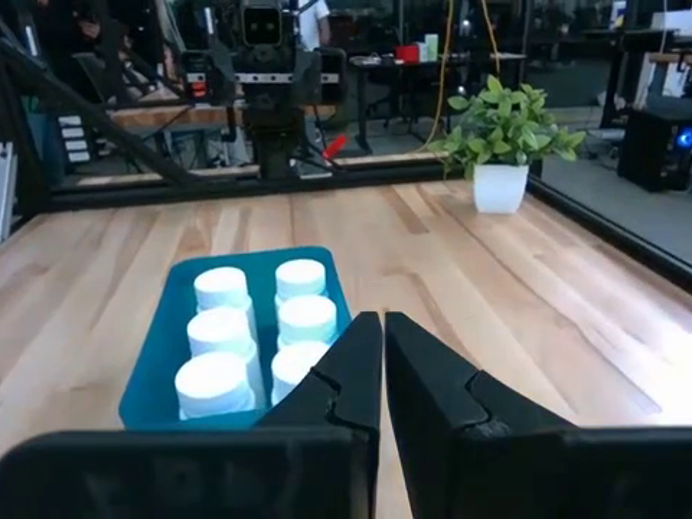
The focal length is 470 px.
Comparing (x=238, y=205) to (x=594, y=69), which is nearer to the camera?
(x=238, y=205)

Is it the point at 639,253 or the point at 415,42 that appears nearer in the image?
the point at 639,253

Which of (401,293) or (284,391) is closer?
(284,391)

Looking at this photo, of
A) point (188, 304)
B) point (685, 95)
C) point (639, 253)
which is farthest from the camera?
point (685, 95)

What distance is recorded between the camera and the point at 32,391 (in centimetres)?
33.7

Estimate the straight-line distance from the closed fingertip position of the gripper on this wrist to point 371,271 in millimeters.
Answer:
377

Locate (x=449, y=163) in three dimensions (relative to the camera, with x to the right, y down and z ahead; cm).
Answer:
(13.6, -12.6, 61.8)

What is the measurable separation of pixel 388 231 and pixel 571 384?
30.0 centimetres

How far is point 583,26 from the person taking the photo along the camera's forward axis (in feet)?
11.898

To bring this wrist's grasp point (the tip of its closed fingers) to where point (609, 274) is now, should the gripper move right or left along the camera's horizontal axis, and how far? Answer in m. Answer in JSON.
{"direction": "right", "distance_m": 0.247}

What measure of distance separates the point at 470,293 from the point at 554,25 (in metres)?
4.073

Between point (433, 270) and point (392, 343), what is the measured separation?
400 millimetres

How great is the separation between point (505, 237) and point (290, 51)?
32.4 centimetres

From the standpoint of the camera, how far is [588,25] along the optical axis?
11.854 ft

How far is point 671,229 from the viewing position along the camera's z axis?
8.427 ft

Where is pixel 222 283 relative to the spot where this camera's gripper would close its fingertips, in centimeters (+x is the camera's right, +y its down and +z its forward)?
(-9.5, -0.2, 21.4)

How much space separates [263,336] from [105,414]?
0.124 meters

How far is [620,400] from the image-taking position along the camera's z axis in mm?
309

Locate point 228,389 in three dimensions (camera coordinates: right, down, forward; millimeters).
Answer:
(-55, 61, 220)

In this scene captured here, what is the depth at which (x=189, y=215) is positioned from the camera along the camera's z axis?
0.651m

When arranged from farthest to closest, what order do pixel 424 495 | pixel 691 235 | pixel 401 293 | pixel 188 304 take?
pixel 691 235, pixel 401 293, pixel 188 304, pixel 424 495

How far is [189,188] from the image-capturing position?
712 millimetres

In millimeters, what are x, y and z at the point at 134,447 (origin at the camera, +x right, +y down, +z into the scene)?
(-16, 14, 35)

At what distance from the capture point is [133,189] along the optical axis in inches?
28.03

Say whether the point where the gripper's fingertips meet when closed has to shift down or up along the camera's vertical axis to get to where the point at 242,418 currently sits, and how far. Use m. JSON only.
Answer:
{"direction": "down", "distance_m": 0.055}

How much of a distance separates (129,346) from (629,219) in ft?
9.766

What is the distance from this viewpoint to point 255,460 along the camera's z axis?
0.115ft
